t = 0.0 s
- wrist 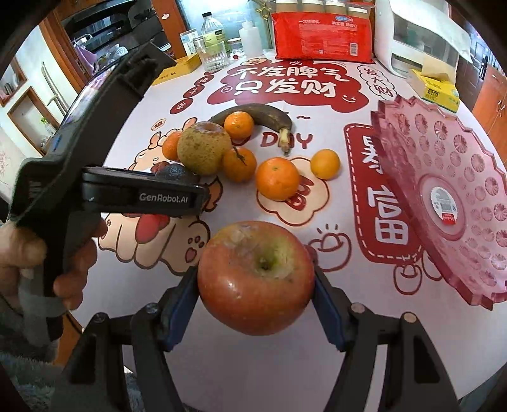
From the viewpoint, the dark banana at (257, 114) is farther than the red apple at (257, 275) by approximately 16 centimeters.
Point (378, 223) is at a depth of 17 centimeters.
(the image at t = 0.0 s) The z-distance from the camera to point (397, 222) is 17 centimeters.
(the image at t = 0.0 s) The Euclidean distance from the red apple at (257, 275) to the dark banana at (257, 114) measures 24 centimeters.
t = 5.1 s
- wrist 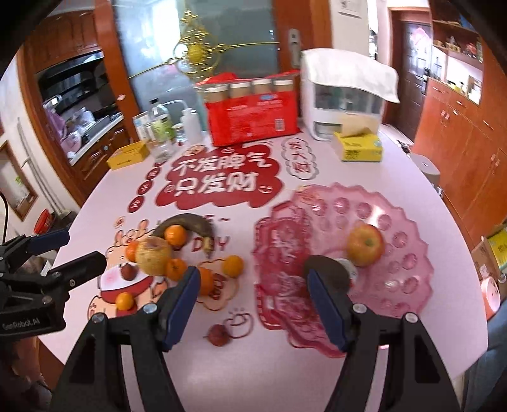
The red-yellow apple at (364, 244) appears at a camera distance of 25 centimeters.
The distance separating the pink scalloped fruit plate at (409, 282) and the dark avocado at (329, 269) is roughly 14 centimeters.
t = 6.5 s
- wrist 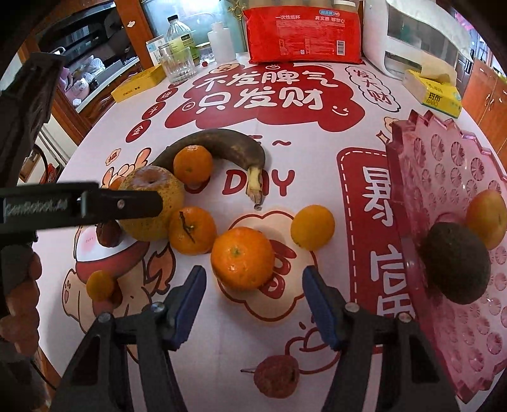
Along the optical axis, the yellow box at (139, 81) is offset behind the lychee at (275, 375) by 30 centimeters.
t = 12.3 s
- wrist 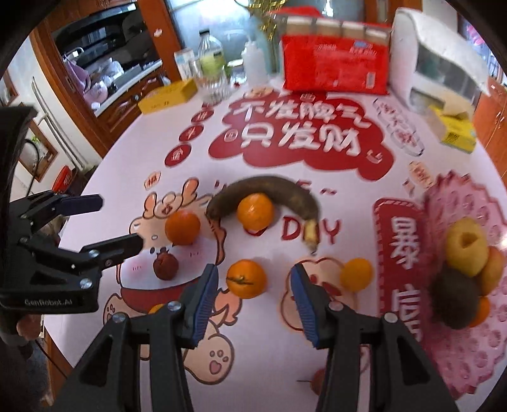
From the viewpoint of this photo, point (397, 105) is 33 centimeters away.
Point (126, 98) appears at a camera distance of 102 centimeters.
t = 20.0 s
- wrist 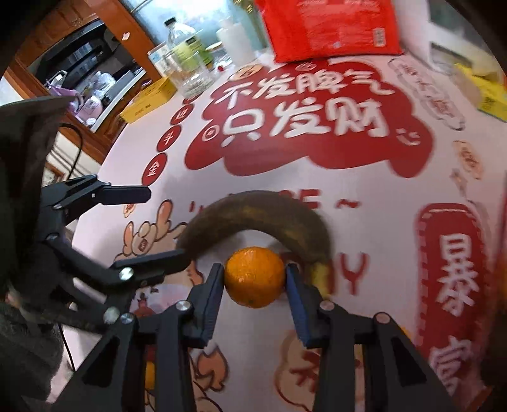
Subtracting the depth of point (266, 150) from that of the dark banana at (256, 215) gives -6 centimeters.
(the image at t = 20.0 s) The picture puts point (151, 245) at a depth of 21 centimeters.
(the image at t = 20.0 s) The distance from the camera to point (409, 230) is 12 centimeters.
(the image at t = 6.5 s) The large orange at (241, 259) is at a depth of 12 centimeters.
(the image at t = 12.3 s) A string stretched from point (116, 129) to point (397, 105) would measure 156 centimeters.
